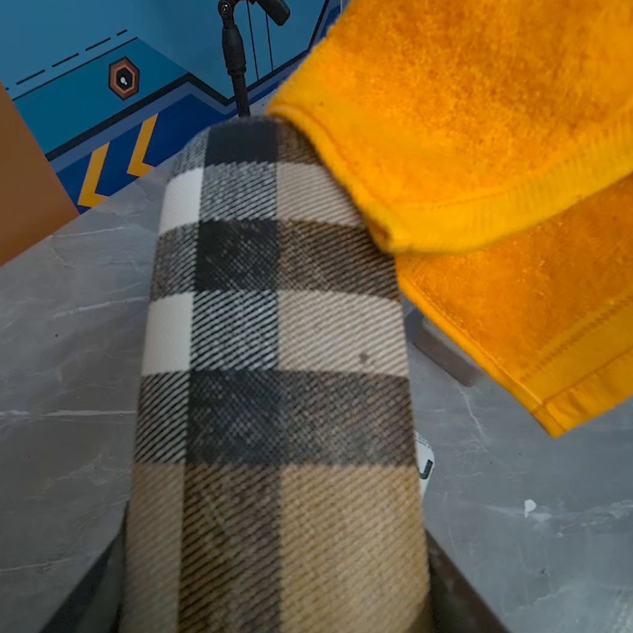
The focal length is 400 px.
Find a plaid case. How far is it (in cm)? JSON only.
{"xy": [277, 423], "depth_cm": 7.0}
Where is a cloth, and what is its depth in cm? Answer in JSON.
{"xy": [500, 105], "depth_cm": 11.3}
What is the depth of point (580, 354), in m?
0.168
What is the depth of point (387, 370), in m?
0.081
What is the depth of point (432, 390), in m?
0.359
